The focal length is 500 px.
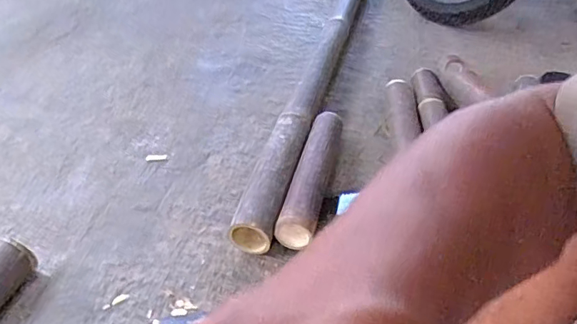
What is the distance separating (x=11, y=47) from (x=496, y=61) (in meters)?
1.37

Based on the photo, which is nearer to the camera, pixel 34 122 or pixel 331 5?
pixel 34 122

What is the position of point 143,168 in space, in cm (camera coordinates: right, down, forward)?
(-30.2, 1.3, 104.6)

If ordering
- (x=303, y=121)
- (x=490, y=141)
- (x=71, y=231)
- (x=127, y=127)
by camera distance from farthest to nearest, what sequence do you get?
(x=127, y=127) → (x=303, y=121) → (x=71, y=231) → (x=490, y=141)

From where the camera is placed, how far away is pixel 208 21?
60.65 inches

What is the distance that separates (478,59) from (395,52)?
0.23 m

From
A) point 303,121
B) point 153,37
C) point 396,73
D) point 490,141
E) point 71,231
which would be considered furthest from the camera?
point 153,37

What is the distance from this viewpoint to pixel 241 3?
5.315 feet

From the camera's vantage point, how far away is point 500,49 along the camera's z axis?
136.3 centimetres

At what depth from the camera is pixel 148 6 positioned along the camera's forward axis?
1.58 m

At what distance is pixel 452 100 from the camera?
1.08 metres

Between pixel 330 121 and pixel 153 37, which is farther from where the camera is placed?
pixel 153 37

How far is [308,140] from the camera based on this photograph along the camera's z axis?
0.99 m

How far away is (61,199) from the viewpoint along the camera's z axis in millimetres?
987

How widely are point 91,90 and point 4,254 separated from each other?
571 millimetres

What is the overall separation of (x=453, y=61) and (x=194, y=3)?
881 mm

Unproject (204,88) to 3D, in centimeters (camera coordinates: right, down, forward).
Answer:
(-21.2, -18.5, 126.5)

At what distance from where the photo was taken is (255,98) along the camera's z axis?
123.6cm

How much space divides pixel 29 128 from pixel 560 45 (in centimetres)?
133.6

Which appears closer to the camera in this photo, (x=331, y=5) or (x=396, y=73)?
(x=396, y=73)

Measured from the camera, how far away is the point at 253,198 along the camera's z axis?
2.842 ft

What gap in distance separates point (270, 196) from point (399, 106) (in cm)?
38.7

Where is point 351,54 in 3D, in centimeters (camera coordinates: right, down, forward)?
(17.0, -28.9, 134.7)
